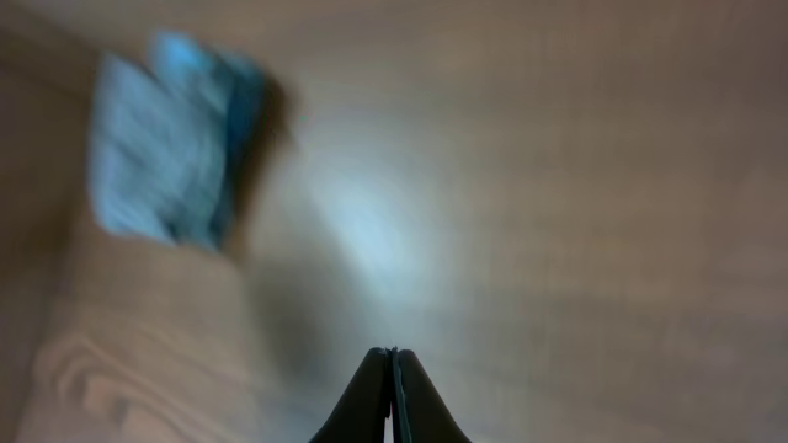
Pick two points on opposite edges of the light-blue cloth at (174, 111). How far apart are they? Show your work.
True size ≈ 23.1 cm
Edges: (148, 236), (190, 40)
Size in the image = √((190 − 148)² + (236 − 40)²) = 200 px
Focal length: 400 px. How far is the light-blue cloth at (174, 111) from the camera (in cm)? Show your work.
Depth = focal length × true size / size in the image = 400 × 23.1 / 200 = 46.2 cm
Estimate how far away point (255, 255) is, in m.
0.47
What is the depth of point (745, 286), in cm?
24.6
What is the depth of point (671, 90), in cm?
28.3
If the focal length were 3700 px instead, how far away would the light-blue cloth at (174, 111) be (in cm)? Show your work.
Depth = focal length × true size / size in the image = 3700 × 23.1 / 200 = 427.4 cm
